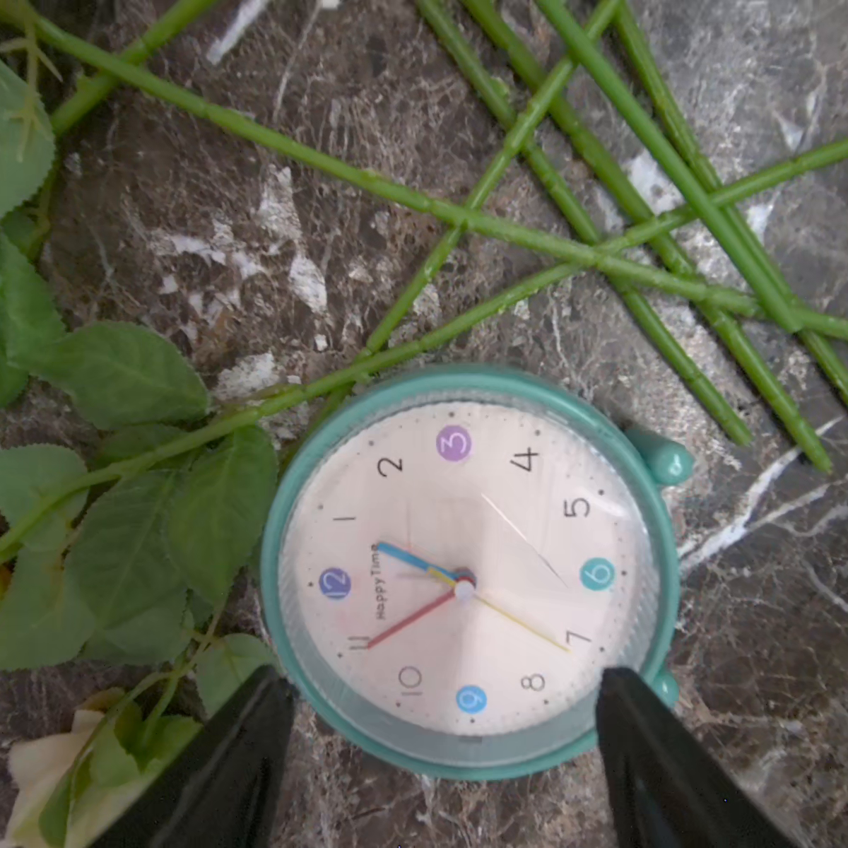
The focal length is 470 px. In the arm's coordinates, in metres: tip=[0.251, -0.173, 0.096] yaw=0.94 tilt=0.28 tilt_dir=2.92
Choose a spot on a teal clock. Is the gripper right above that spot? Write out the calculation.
Teal clock: at (470, 569)
Where the gripper would land: (458, 587)
Offset right in the image ≈ 0.003 m
Offset up in the image ≈ 0.004 m
Image right, in the arm's axes = (cos(yaw), sin(yaw)) = (cos(0.94), sin(0.94)) = (0.590, 0.808)
Image up, in the arm's axes = (-sin(yaw), cos(yaw)) = (-0.808, 0.590)
Move = offset right * image right + offset up * image up = 0.003 * (0.590, 0.808) + 0.004 * (-0.808, 0.590) = (-0.001, 0.005) m
Goal = tip + move = (0.251, -0.173) + (-0.001, 0.005) = (0.250, -0.168) m
Length of the move = sqrt((-0.001)^2 + 0.005^2) = 0.005 m
Lined up (within 0.02 m)? 0.005 < 0.02, so yes
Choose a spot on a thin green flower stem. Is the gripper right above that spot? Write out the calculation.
Thin green flower stem: at (673, 121)
Where the gripper would land: (458, 587)
Offset right in the image ≈ 0.060 m
Offset up in the image ≈ 0.121 m
Image right, in the arm's axes = (cos(yaw), sin(yaw)) = (cos(0.94), sin(0.94)) = (0.590, 0.808)
Image up, in the arm's axes = (-sin(yaw), cos(yaw)) = (-0.808, 0.590)
Move = offset right * image right + offset up * image up = 0.060 * (0.590, 0.808) + 0.121 * (-0.808, 0.590) = (-0.062, 0.120) m
Goal = tip + move = (0.251, -0.173) + (-0.062, 0.120) = (0.189, -0.053) m
Length of the move = sqrt((-0.062)^2 + 0.120^2) = 0.135 m
Lined up (within 0.02 m)? 0.135 >= 0.02, so no
